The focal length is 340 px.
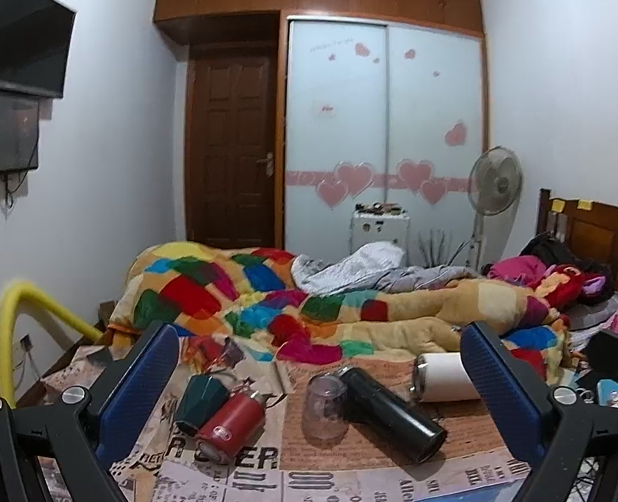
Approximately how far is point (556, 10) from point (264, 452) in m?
2.21

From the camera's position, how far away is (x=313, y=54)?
206.8cm

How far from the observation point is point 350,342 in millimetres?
861

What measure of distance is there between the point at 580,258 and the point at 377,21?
6.561 feet

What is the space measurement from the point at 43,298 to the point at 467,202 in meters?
2.67

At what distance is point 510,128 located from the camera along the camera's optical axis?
186.2cm

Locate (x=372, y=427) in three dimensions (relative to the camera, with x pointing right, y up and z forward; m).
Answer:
(0.091, -0.260, 0.442)

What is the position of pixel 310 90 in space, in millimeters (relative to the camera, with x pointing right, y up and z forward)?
(4, 1098, 2137)

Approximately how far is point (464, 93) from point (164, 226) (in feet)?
8.69

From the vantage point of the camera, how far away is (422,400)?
48.3cm

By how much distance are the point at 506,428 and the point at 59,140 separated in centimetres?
178.9

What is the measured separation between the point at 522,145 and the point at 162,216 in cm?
277.3

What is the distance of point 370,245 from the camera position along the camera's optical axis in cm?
134.5

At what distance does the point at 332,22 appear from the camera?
1999mm

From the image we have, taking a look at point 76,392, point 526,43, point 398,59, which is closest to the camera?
point 76,392

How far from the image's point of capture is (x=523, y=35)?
1475 mm

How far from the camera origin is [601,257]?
106.5 cm

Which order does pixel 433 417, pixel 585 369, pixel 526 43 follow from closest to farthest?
pixel 433 417 → pixel 585 369 → pixel 526 43

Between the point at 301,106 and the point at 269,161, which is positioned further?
the point at 269,161

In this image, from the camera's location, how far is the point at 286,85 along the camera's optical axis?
211.2 cm

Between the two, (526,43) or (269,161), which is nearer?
(526,43)

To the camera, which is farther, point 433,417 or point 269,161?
point 269,161

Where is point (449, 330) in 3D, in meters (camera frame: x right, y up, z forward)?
(0.371, -0.215, 0.826)
